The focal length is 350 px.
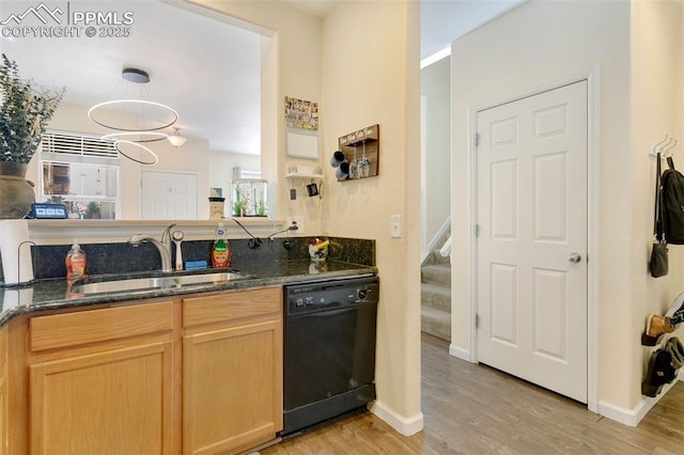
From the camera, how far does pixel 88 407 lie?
137 cm

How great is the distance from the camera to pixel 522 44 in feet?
8.46

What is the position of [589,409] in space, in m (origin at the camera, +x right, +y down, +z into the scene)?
(1.56, 1.15, 2.18)

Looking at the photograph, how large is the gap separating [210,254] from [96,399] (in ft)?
3.16

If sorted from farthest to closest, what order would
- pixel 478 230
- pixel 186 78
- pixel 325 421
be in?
1. pixel 186 78
2. pixel 478 230
3. pixel 325 421

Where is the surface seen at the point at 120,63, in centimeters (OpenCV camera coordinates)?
(-223, -165, 347)

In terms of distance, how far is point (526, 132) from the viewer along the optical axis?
2547mm

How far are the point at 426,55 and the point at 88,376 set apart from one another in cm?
351

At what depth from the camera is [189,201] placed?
640 centimetres

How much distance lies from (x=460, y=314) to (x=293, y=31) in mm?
2642

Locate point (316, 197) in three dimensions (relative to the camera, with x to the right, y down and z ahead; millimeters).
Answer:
(-189, -229, 2596)

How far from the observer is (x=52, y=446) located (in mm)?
1303

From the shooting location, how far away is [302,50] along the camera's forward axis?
8.35 ft

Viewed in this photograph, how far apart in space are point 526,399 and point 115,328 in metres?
2.45

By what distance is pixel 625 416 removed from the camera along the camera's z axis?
2.04 metres

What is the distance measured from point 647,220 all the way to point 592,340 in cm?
83

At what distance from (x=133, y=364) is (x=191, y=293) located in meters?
0.36

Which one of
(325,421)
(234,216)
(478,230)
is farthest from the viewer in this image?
(478,230)

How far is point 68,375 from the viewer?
4.35 feet

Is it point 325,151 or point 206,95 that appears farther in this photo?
point 206,95

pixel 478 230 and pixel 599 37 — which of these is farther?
pixel 478 230

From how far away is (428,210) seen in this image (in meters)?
4.75

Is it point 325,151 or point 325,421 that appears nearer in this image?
point 325,421
